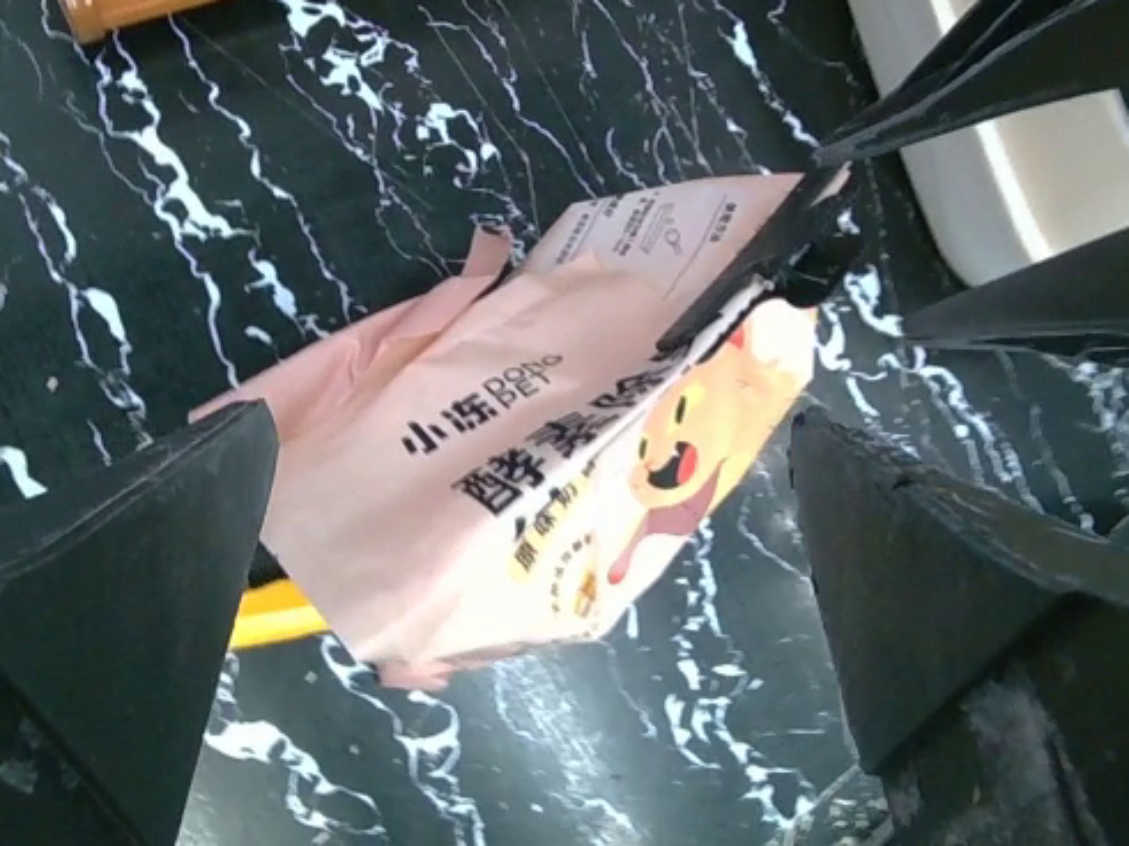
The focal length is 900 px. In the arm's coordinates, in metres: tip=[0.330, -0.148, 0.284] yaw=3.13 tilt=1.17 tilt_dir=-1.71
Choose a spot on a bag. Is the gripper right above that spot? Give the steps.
Bag: pixel (504, 456)
Going straight down, the gripper lands at: (403, 479)
Error right in the image ≈ 0.028 m
Error up in the image ≈ 0.006 m
Image right, in the arm's axes = (cos(yaw), sin(yaw)) = (cos(3.13), sin(3.13)) = (-1.000, 0.012)
Image up, in the arm's axes = (-sin(yaw), cos(yaw)) = (-0.012, -1.000)
Move = error right · image right + error up · image up = 0.028 · (-1.000, 0.012) + 0.006 · (-0.012, -1.000) = (-0.028, -0.006) m
Target = tip + move = (0.330, -0.148) + (-0.028, -0.006) = (0.302, -0.154) m
Distance to move = √((-0.028)² + (-0.006)²) = 0.029 m
Lined up (within 0.02 m)? 0.029 ≥ 0.02, so no
